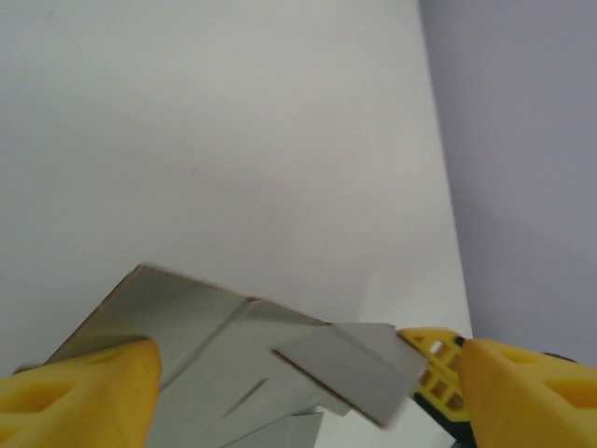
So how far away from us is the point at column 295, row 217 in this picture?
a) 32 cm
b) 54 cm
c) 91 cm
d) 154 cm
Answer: a
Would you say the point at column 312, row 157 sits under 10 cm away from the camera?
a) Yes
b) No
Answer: b
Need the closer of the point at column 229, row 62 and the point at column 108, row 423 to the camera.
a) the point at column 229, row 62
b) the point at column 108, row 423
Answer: b
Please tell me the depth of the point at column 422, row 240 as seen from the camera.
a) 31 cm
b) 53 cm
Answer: b
